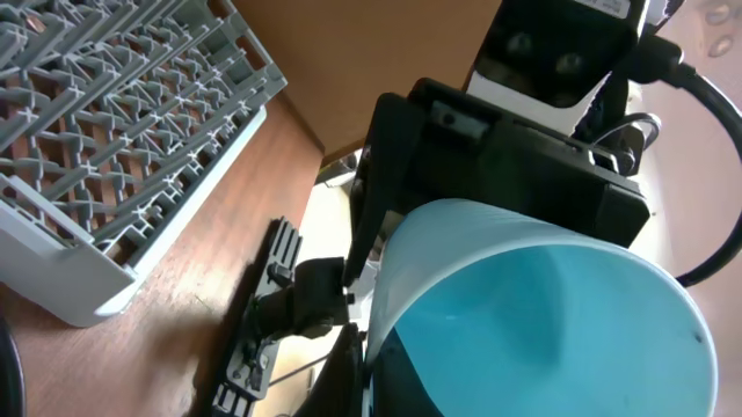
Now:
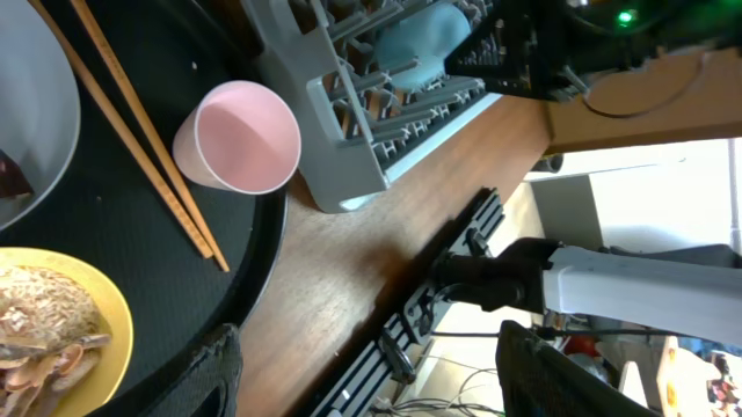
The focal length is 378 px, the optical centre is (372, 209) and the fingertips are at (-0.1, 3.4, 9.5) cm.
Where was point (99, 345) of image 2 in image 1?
out of view
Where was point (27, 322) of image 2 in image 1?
out of view
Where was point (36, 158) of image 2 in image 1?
out of view
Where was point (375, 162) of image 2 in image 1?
[107, 259]
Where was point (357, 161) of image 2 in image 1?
[87, 265]
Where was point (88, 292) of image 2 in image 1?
out of view
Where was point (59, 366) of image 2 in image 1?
out of view
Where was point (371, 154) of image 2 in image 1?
[99, 253]
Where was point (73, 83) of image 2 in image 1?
out of view
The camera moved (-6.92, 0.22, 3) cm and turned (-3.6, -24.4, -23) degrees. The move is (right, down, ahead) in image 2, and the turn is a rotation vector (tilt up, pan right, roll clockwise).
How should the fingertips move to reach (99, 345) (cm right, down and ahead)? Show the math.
In image 1: out of view, so can't triangulate
Depth ≈ 24.7 cm
Right of the camera ≈ -18.1 cm
Down from the camera ≈ 9.0 cm
Offset = (right, down, depth) - fingertips = (-18.1, 9.0, 24.7) - (-0.1, 3.4, 9.5) = (-18.0, 5.6, 15.2) cm
If I closed now, would that point be between the fingertips? no
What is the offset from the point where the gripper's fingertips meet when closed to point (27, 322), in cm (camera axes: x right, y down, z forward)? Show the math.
In image 1: out of view, so can't triangulate
Depth ≈ 22.8 cm
Right of the camera ≈ -21.1 cm
Down from the camera ≈ 6.9 cm
Offset = (right, down, depth) - fingertips = (-21.1, 6.9, 22.8) - (-0.1, 3.4, 9.5) = (-21.0, 3.5, 13.3) cm
If I closed now, would that point be between the fingertips? no
